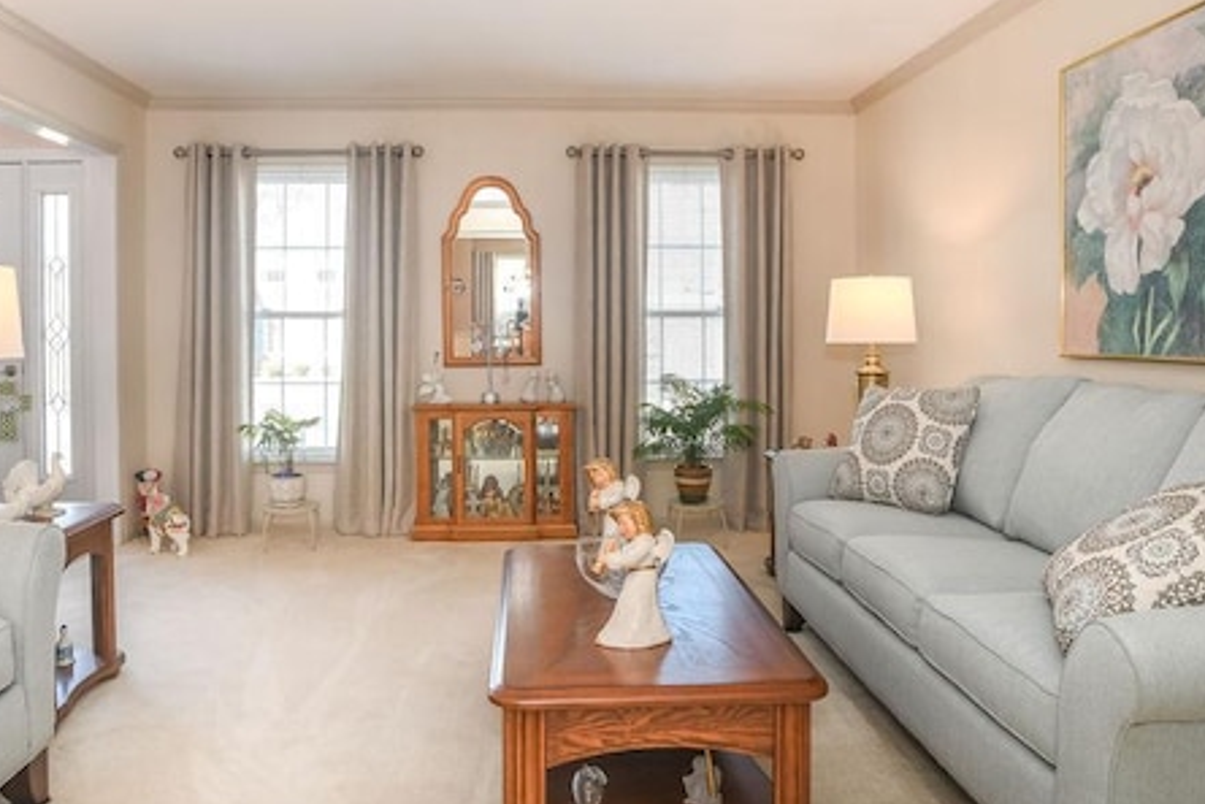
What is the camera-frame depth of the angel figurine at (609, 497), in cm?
221.1
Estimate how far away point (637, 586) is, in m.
2.08
